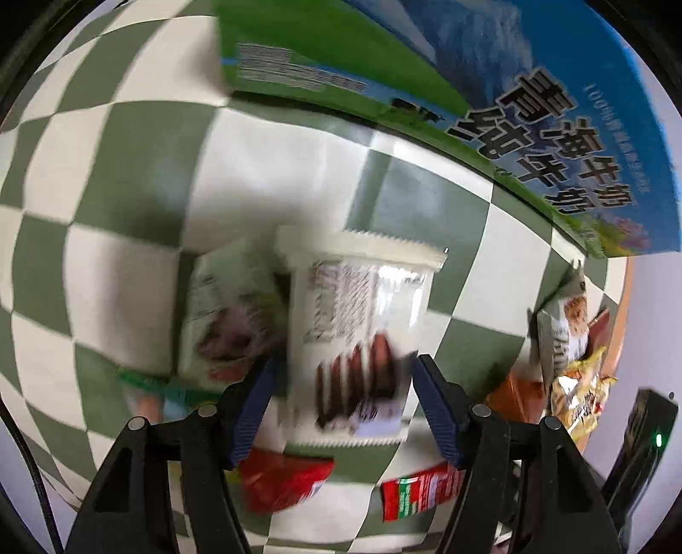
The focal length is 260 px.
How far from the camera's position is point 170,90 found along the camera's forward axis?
8.9cm

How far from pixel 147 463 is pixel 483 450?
0.096m

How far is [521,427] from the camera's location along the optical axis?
2.47 inches

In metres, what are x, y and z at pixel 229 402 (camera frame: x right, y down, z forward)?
(-0.037, 0.039, 0.076)

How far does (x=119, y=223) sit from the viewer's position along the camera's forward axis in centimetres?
9.6

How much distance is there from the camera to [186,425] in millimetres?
61

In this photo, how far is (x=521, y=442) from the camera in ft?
0.186

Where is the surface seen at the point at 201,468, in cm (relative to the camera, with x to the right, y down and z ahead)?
(-3.4, 4.6, 4.7)

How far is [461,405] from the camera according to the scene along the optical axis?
0.076 metres

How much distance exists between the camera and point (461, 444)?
6.2 centimetres

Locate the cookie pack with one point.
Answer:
(362, 323)

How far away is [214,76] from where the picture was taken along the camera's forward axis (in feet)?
0.311
